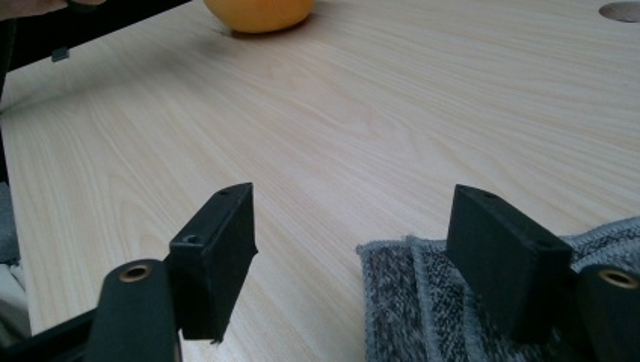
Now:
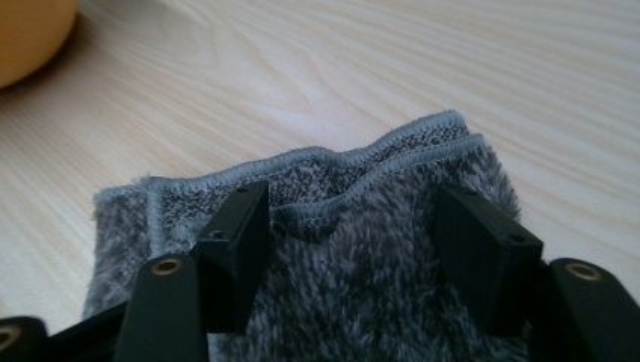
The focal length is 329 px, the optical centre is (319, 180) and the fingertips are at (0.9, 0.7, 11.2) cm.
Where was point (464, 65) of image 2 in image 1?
out of view
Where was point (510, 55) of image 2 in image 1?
out of view
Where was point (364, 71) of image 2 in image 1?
[549, 176]
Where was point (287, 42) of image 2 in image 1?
[475, 148]
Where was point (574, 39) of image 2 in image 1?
out of view
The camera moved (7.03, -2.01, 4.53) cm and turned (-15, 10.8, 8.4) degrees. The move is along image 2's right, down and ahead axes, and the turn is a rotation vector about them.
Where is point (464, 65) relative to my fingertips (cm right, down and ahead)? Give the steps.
Same point in image 1: out of view, so can't triangulate
Depth by eye ≈ 15.1 cm
Right of the camera = (x - centre x) * depth / focal length = (464 - 319) * 15.1 / 329 = 6.7 cm
Down from the camera = (y - centre y) * depth / focal length = (65 - 180) * 15.1 / 329 = -5.3 cm
From the fingertips = (right, down, depth) - fingertips = (6.7, -5.3, 15.1) - (0.9, 0.7, 11.2) = (5.8, -6.0, 3.9) cm
Between the fingers? no
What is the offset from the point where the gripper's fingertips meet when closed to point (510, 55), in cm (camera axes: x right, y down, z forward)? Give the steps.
Same point in image 1: out of view, so can't triangulate
Depth by eye ≈ 15.2 cm
Right of the camera = (x - centre x) * depth / focal length = (510 - 319) * 15.2 / 329 = 8.8 cm
Down from the camera = (y - centre y) * depth / focal length = (55 - 180) * 15.2 / 329 = -5.8 cm
From the fingertips = (right, down, depth) - fingertips = (8.8, -5.8, 15.2) - (0.9, 0.7, 11.2) = (7.9, -6.5, 4.0) cm
Between the fingers? no
